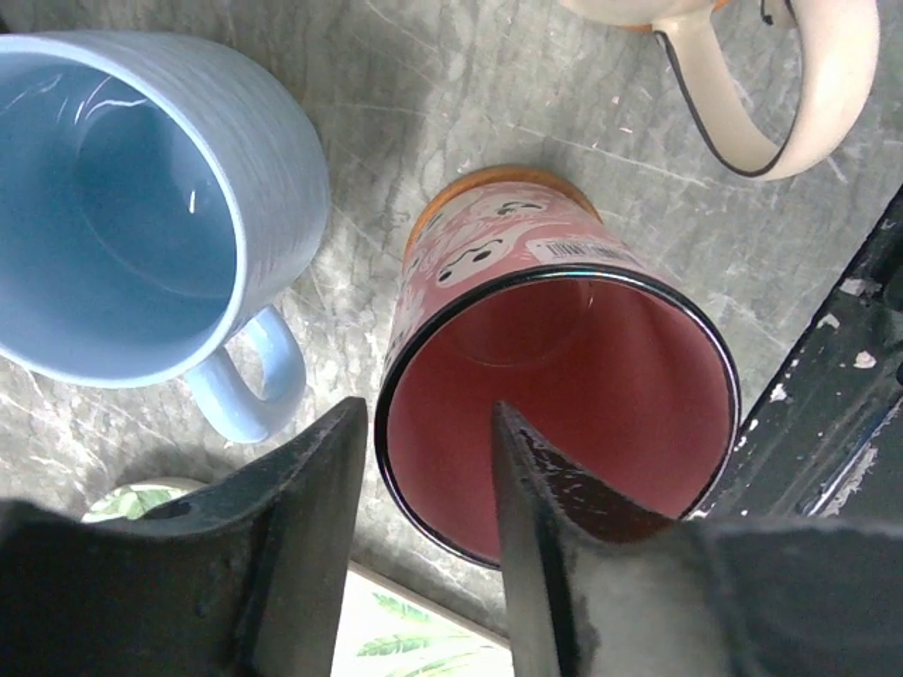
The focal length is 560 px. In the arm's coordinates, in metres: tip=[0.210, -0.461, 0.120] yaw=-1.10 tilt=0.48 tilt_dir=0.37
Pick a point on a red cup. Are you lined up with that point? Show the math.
Red cup: pixel (528, 309)
Going straight down, the gripper lands at: (445, 292)
Offset right in the image ~ 0.035 m
Offset up in the image ~ -0.004 m
Image right, in the arm's axes = (cos(yaw), sin(yaw)) = (cos(-1.10), sin(-1.10)) = (0.454, -0.891)
Image up, in the arm's axes = (-sin(yaw), cos(yaw)) = (0.891, 0.454)
Move = offset right * image right + offset up * image up = 0.035 * (0.454, -0.891) + (-0.004) * (0.891, 0.454) = (0.012, -0.033) m
Target = tip + move = (0.210, -0.461) + (0.012, -0.033) = (0.222, -0.494) m
Length of the move = sqrt(0.012**2 + (-0.033)**2) = 0.035 m
Lined up (within 0.02 m)? 0.035 >= 0.02, so no
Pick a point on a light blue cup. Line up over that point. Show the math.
Light blue cup: pixel (164, 182)
Going straight down, the gripper lands at: (445, 292)
Offset right in the image ~ -0.111 m
Offset up in the image ~ 0.052 m
Image right, in the arm's axes = (cos(yaw), sin(yaw)) = (cos(-1.10), sin(-1.10)) = (0.454, -0.891)
Image up, in the arm's axes = (-sin(yaw), cos(yaw)) = (0.891, 0.454)
Move = offset right * image right + offset up * image up = -0.111 * (0.454, -0.891) + 0.052 * (0.891, 0.454) = (-0.004, 0.123) m
Target = tip + move = (0.210, -0.461) + (-0.004, 0.123) = (0.206, -0.338) m
Length of the move = sqrt((-0.004)**2 + 0.123**2) = 0.123 m
Already lined up (within 0.02 m)? 0.123 >= 0.02, so no
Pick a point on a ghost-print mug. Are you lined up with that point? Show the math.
Ghost-print mug: pixel (838, 28)
Going straight down, the gripper lands at: (445, 292)
Offset right in the image ~ 0.080 m
Offset up in the image ~ 0.091 m
Image right, in the arm's axes = (cos(yaw), sin(yaw)) = (cos(-1.10), sin(-1.10)) = (0.454, -0.891)
Image up, in the arm's axes = (-sin(yaw), cos(yaw)) = (0.891, 0.454)
Move = offset right * image right + offset up * image up = 0.080 * (0.454, -0.891) + 0.091 * (0.891, 0.454) = (0.117, -0.030) m
Target = tip + move = (0.210, -0.461) + (0.117, -0.030) = (0.327, -0.491) m
Length of the move = sqrt(0.117**2 + (-0.030)**2) = 0.121 m
Lined up (within 0.02 m)? 0.121 >= 0.02, so no
